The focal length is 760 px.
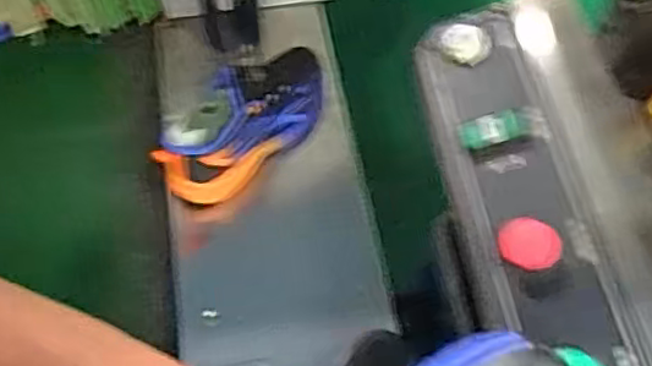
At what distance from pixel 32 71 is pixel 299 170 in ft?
1.337

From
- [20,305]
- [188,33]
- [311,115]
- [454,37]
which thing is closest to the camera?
[20,305]

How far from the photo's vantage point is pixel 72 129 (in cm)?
105.3

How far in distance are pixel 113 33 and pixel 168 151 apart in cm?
32.9

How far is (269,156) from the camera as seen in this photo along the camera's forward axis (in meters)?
0.968

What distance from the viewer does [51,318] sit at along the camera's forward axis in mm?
389

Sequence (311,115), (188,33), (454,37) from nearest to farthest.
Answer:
(454,37) < (311,115) < (188,33)

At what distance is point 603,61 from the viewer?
723 mm

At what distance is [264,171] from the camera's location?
0.970 metres

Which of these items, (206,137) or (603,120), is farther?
(206,137)

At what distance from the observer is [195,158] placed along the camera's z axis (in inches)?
34.21

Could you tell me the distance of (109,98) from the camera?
41.93 inches

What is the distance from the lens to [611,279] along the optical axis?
596 mm

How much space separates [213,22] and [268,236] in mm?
338

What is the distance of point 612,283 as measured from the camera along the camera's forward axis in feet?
1.951

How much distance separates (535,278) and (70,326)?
39.7 centimetres

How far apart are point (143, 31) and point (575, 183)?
2.270 ft

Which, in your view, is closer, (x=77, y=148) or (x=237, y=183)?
(x=237, y=183)

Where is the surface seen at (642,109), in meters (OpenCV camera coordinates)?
(0.283, -0.066, 0.691)

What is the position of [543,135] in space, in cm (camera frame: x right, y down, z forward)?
(18.9, -4.2, 67.0)

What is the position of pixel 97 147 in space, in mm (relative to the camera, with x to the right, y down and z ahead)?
(-318, -49, 1054)

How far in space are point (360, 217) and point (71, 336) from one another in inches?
30.97
